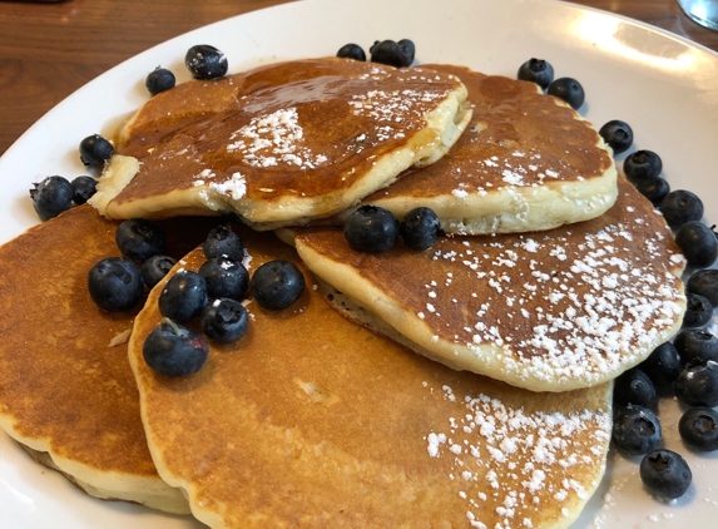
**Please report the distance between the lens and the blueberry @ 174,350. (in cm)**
23.1 centimetres

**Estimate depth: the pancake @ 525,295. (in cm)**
24.9 centimetres

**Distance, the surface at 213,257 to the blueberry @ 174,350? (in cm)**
3.3 centimetres

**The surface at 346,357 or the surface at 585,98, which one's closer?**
the surface at 346,357

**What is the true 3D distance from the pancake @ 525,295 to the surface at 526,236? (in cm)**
2.1 centimetres

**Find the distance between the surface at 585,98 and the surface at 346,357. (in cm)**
15.3 centimetres

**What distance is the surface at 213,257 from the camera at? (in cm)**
25.4 centimetres

